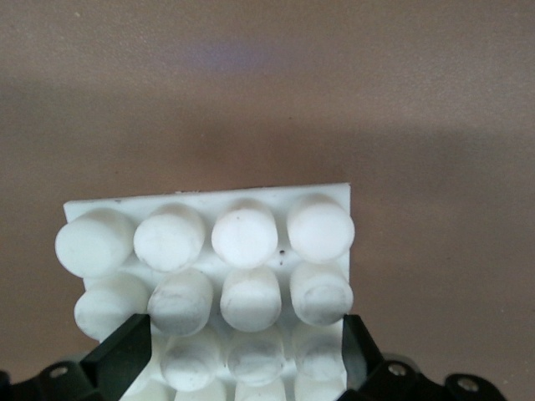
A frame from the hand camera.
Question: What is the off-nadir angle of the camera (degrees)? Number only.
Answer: 17

